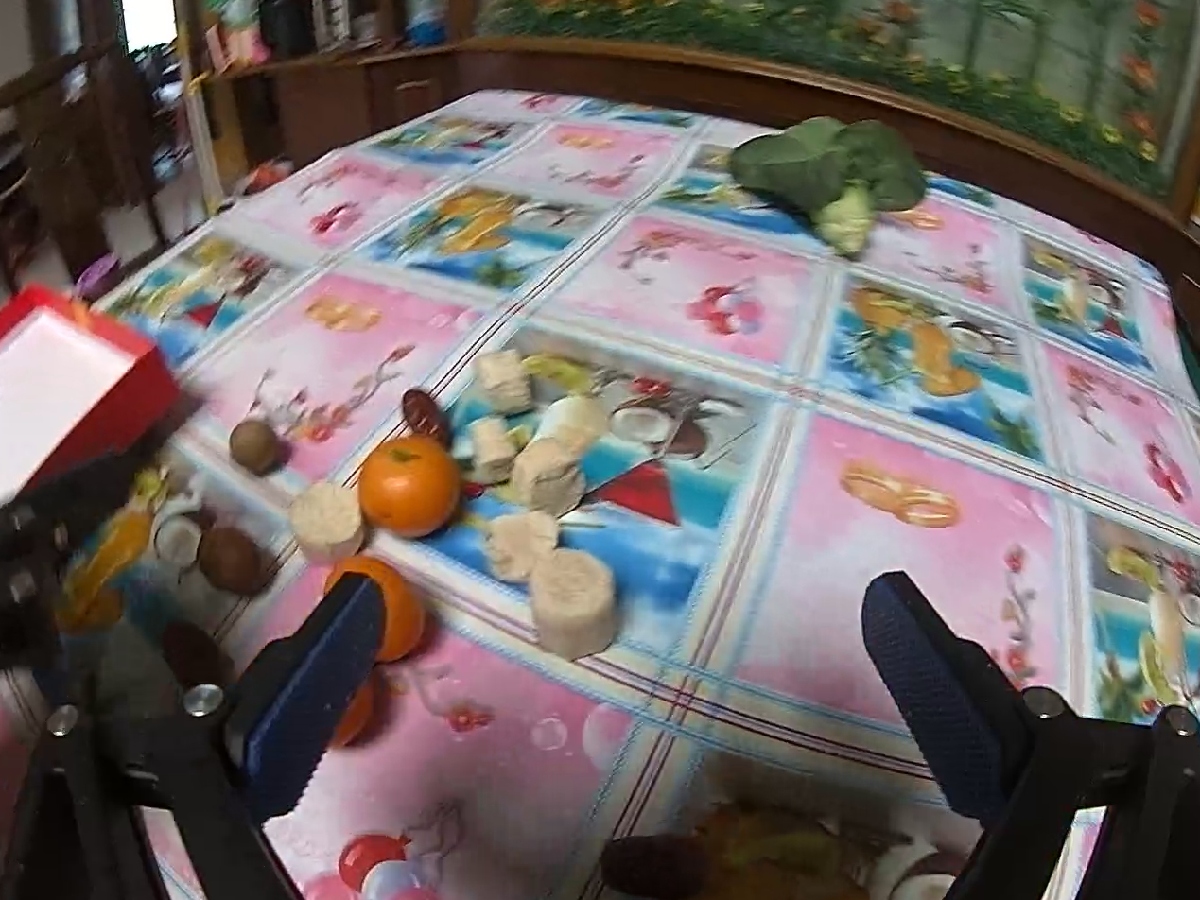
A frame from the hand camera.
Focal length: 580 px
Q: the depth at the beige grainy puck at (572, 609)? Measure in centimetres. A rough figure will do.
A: 15 centimetres.
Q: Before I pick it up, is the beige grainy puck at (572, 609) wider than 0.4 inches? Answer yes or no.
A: Yes.
